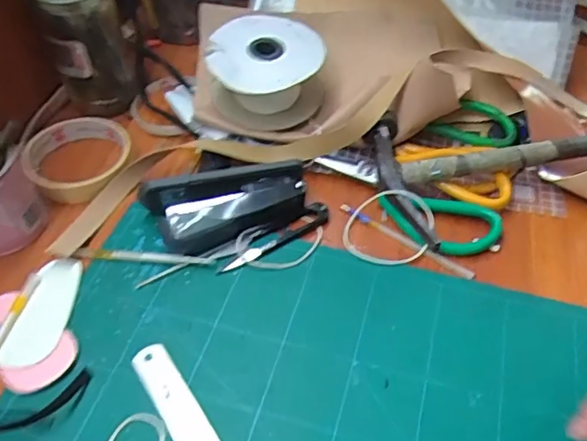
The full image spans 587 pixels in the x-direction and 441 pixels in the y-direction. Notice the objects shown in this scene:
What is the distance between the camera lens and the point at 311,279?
0.413m

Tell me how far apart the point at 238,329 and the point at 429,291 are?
0.474ft

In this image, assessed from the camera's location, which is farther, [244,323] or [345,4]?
[345,4]

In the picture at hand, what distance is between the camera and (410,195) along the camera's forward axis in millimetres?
434

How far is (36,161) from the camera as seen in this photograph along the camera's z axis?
1.655 ft

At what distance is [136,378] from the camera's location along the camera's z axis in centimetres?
36.7

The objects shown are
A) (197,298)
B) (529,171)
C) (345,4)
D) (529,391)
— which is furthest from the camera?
(345,4)

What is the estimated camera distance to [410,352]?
0.376 meters

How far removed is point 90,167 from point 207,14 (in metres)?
0.185

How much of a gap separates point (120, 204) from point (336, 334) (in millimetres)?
215

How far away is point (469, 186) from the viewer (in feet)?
1.540

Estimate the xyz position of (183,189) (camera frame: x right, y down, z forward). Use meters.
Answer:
(-0.085, -0.024, 0.432)

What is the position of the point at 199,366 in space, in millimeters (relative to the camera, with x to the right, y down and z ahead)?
(-63, 98, 372)

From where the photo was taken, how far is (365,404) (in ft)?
1.159

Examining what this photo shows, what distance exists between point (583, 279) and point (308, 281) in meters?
0.220

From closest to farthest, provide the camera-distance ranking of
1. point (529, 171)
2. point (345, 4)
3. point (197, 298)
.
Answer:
point (197, 298)
point (529, 171)
point (345, 4)

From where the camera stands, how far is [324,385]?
1.191 ft

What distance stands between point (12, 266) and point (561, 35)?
540 millimetres

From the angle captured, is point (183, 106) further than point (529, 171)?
Yes

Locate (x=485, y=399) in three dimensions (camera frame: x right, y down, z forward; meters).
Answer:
(0.127, 0.118, 0.351)

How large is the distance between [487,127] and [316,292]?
0.244 metres

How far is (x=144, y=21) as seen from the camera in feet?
1.984

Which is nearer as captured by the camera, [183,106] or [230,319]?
[230,319]
